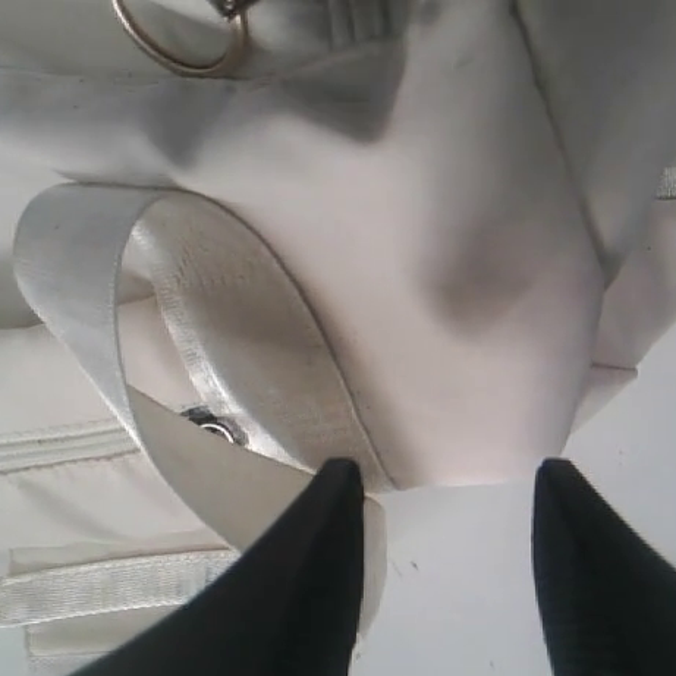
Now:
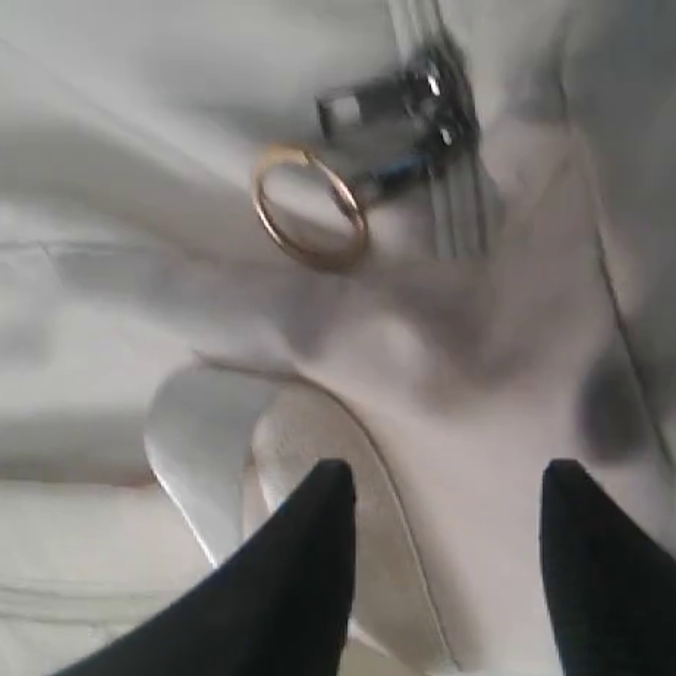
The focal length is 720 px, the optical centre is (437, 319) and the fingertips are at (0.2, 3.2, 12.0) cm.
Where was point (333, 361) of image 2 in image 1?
[215, 169]
